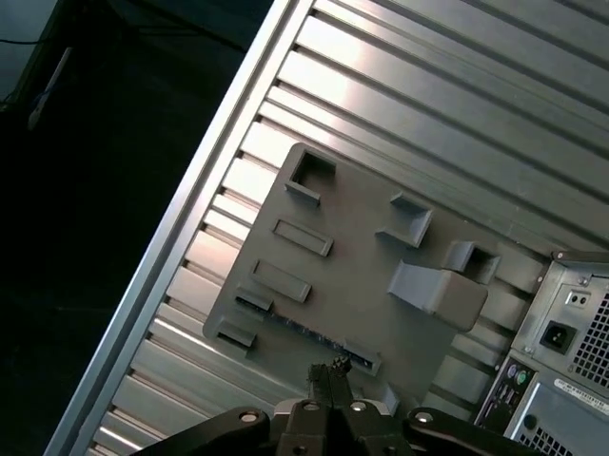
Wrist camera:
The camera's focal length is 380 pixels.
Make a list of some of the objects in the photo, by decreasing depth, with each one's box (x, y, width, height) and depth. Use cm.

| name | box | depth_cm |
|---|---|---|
| gray plastic block | [443, 241, 58, 43] | 33.7 |
| gray plastic block | [217, 318, 39, 34] | 33.3 |
| gray plastic block | [382, 384, 19, 31] | 32.9 |
| gray plastic block | [388, 262, 100, 70] | 21.7 |

